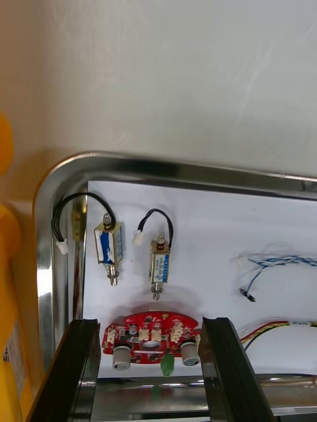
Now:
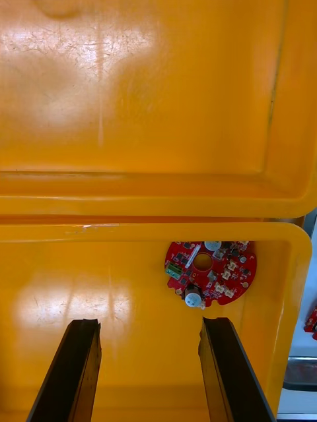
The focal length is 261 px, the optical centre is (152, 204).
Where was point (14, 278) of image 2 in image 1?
out of view
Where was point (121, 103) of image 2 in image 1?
out of view
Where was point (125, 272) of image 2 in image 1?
out of view
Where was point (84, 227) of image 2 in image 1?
out of view
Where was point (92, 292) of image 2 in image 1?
out of view
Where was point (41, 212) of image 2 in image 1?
out of view
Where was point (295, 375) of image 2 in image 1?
[96, 400]
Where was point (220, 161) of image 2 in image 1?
out of view
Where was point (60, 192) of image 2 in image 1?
out of view
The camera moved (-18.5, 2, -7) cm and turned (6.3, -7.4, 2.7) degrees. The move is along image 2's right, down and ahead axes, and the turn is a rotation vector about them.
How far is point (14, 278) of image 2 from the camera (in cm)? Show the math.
Match in image 1: out of view, so can't triangulate
Estimated depth ~ 27.4 cm
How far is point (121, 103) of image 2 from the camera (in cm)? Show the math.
Match in image 1: out of view, so can't triangulate
Estimated depth ~ 22.6 cm
